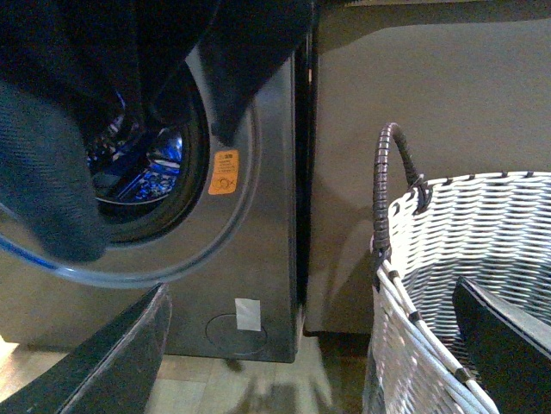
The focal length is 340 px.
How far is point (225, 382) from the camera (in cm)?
64.6
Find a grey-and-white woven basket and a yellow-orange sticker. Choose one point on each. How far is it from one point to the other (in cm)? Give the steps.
Grey-and-white woven basket: pixel (481, 250), depth: about 45.6 cm
Yellow-orange sticker: pixel (224, 172), depth: about 45.6 cm
Difference across the image: about 36.0 cm
Depth difference = 45.6 - 45.6 = 0.0 cm
Distance = sqrt(difference across the image^2 + depth difference^2) = sqrt(36.0^2 + 0.0^2) = 36.0 cm
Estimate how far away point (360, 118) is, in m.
0.415
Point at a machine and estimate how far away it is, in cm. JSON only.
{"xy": [267, 216], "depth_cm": 48.0}
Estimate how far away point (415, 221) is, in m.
0.387
